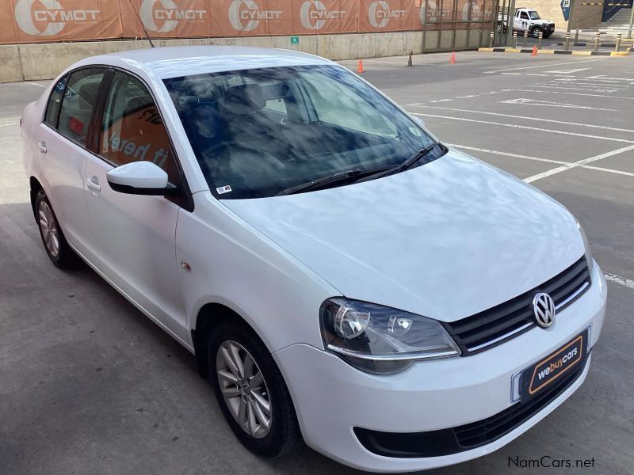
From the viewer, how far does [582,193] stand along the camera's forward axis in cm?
620

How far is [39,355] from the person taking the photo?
11.4ft

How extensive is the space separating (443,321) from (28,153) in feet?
12.6

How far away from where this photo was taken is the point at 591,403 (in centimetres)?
294

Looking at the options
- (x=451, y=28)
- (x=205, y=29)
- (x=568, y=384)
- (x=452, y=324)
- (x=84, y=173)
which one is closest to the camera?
(x=452, y=324)

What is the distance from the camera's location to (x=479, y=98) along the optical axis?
44.1 ft

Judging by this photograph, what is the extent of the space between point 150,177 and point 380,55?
26.0 m

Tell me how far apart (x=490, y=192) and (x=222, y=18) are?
20.7 metres

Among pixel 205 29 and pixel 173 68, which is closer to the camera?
pixel 173 68

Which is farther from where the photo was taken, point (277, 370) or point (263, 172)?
point (263, 172)

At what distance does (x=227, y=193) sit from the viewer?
104 inches

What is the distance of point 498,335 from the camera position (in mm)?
2160

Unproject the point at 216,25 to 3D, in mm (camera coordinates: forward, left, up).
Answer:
(21562, 3622, 7658)

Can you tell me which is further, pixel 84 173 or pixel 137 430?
pixel 84 173

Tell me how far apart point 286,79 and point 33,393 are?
2187 millimetres

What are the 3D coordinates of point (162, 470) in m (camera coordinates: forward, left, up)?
(2.55, 0.66, -1.00)

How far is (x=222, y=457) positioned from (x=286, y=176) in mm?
1293

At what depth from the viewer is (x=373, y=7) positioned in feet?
87.0

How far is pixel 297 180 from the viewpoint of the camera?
280 cm

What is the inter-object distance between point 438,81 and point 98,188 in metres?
15.2

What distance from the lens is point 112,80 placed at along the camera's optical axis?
3.52 m

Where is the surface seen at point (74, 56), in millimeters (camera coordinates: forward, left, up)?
(18484, 7522, 5608)

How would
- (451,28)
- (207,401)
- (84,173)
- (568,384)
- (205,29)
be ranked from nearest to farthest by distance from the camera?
1. (568,384)
2. (207,401)
3. (84,173)
4. (205,29)
5. (451,28)
